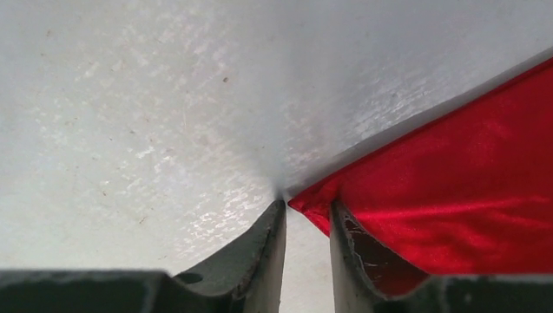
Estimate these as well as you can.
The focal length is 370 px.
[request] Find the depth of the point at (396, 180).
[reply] I'd estimate 13.6 centimeters.
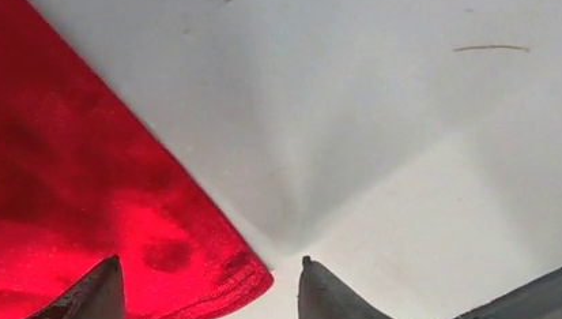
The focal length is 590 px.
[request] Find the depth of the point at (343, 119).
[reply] I'd estimate 13.4 centimeters.
